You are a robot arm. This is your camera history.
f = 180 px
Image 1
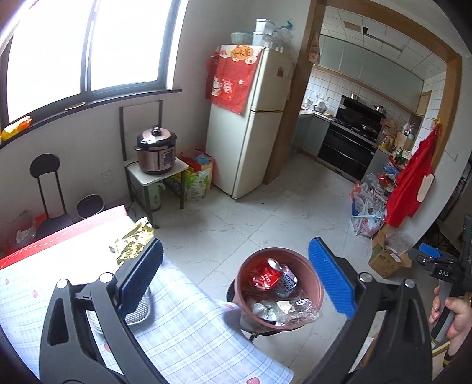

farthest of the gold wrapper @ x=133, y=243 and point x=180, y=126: point x=180, y=126
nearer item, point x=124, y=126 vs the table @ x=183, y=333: table @ x=183, y=333
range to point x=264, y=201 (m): 1.83
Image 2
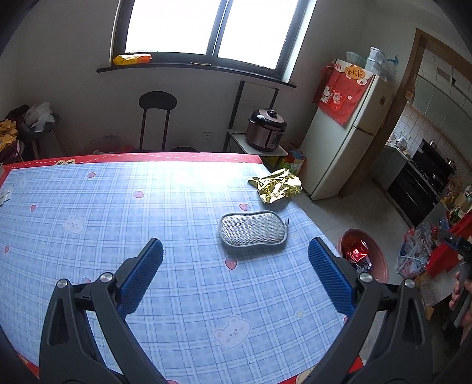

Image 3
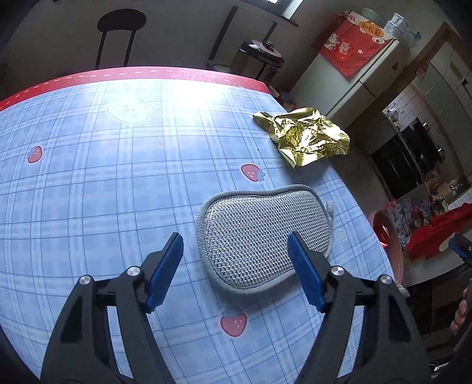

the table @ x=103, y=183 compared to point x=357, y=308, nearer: table @ x=103, y=183
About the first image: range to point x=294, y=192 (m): 2.07
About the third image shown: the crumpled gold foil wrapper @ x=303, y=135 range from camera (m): 0.26
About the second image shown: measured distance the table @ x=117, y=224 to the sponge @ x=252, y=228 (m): 0.30
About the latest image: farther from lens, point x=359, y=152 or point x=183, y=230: point x=359, y=152
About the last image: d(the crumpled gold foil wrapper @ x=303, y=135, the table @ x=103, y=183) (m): 0.27
